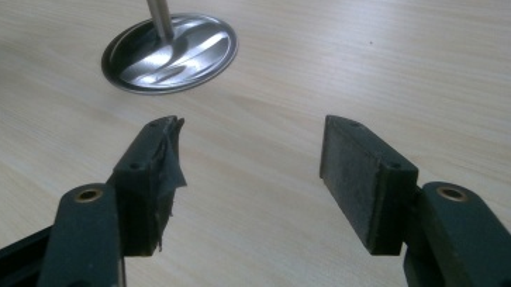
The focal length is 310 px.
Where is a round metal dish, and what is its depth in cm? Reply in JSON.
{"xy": [152, 65], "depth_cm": 31.4}
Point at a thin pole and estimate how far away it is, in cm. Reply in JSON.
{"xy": [156, 2], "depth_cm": 29.1}
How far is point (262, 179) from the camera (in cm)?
21.7
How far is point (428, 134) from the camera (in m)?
0.229
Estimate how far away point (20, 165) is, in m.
0.246
